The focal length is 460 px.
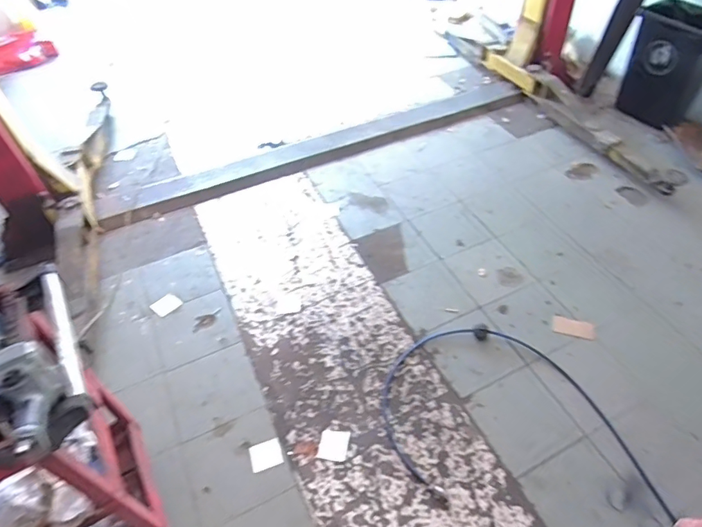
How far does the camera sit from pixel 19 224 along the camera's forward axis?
2.082 metres

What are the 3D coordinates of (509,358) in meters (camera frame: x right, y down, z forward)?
(0.597, 0.358, 1.711)

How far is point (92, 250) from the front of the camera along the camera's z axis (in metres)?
2.109

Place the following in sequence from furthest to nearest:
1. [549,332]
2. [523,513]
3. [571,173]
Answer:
[571,173] → [549,332] → [523,513]

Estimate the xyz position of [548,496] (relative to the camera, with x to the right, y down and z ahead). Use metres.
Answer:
(0.608, 0.716, 1.395)

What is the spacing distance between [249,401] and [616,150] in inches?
88.94

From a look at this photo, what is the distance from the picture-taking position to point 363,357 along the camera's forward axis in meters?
1.760

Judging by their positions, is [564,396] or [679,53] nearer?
[564,396]

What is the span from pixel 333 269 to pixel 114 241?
1.017m

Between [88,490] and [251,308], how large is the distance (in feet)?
3.338

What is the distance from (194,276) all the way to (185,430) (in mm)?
699

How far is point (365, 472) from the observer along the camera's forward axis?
1.485 metres

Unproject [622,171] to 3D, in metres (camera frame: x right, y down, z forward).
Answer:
(1.439, -0.489, 2.380)

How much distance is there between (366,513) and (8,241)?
190.7 centimetres

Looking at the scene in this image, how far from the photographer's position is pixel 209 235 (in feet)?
7.323

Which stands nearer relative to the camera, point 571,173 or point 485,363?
point 485,363

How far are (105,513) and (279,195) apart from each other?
166.0 centimetres

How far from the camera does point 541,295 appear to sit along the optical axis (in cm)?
190.2

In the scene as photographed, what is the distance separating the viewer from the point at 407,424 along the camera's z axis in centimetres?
157.4

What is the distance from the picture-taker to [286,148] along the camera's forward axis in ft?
8.783

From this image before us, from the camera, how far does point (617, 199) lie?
89.02 inches

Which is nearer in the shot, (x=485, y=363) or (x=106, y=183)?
(x=485, y=363)

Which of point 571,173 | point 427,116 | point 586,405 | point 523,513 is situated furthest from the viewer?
point 427,116
